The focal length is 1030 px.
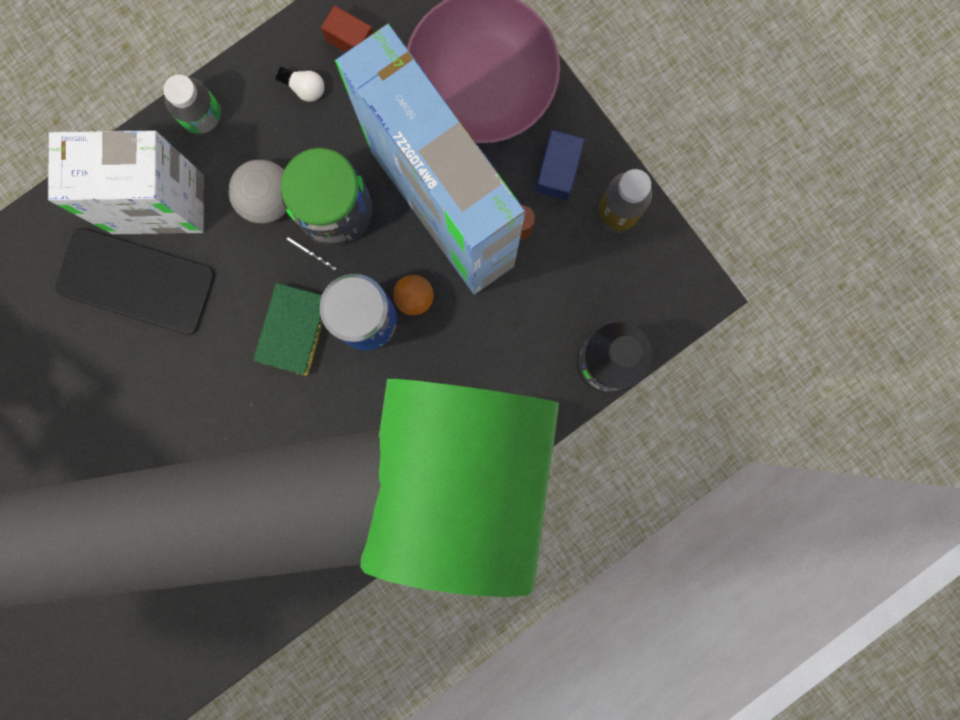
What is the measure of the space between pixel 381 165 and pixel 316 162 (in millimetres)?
123

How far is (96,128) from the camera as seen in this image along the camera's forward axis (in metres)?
1.75

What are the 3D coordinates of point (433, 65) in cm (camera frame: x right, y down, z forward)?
(-5.1, -32.2, 113.1)

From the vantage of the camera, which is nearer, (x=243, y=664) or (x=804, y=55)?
(x=243, y=664)

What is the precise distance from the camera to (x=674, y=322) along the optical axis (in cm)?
112.1

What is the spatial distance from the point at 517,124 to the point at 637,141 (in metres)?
0.68

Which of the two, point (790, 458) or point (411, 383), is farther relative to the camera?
point (790, 458)

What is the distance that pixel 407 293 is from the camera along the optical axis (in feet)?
3.55

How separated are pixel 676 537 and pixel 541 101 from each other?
0.75 meters

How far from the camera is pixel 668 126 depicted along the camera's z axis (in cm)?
175.0

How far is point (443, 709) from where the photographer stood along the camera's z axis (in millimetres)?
1574

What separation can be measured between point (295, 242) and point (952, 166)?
119.2 cm

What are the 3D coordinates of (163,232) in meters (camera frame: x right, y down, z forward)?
(-0.343, -0.138, 1.122)

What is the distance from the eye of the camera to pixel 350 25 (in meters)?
1.10

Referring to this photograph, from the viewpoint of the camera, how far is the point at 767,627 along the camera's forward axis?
38.13 inches

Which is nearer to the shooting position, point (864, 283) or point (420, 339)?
point (420, 339)

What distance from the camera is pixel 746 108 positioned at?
1752 millimetres
